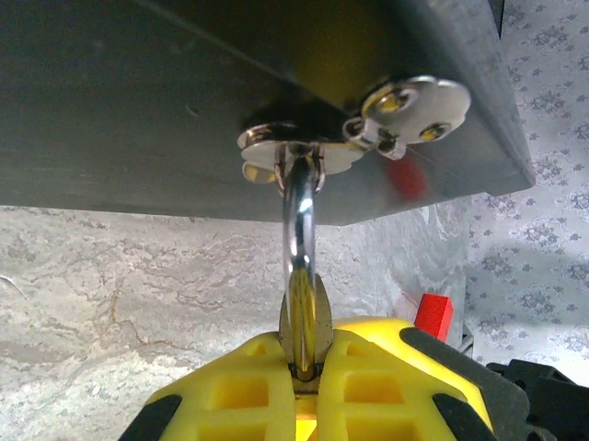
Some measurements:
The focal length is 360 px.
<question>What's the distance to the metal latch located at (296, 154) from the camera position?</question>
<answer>7.4 cm</answer>
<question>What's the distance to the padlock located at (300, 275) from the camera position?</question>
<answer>7.1 cm</answer>
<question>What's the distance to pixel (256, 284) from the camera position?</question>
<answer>20.5 cm</answer>
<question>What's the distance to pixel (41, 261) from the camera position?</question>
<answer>11.9 cm</answer>
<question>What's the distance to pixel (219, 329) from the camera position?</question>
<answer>18.4 cm</answer>
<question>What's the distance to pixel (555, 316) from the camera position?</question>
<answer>56.3 cm</answer>
